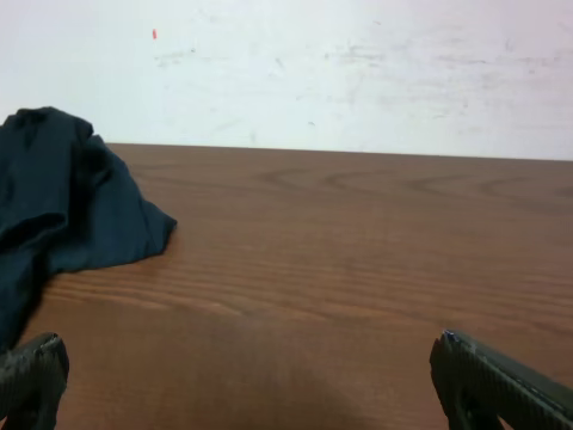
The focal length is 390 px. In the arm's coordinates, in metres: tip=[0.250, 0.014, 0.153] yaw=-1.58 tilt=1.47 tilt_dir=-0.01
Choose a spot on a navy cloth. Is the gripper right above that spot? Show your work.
Navy cloth: at (7, 204)
Where the gripper would land: below the picture
Offset right in the picture ≈ -0.204 m
Offset up in the picture ≈ 0.218 m
Picture right, in the arm's axes = (cos(yaw), sin(yaw)) = (cos(-1.58), sin(-1.58)) = (-0.009, -1.000)
Picture up, in the arm's axes = (-sin(yaw), cos(yaw)) = (1.000, -0.009)
Move = offset right × picture right + offset up × picture up = -0.204 × (-0.009, -1.000) + 0.218 × (1.000, -0.009) = (0.220, 0.202) m
Goal = tip + move = (0.250, 0.014) + (0.220, 0.202) = (0.470, 0.216) m
Distance to move = √(0.220² + 0.202²) = 0.299 m
Lined up (within 0.02 m)? 0.299 ≥ 0.02, so no
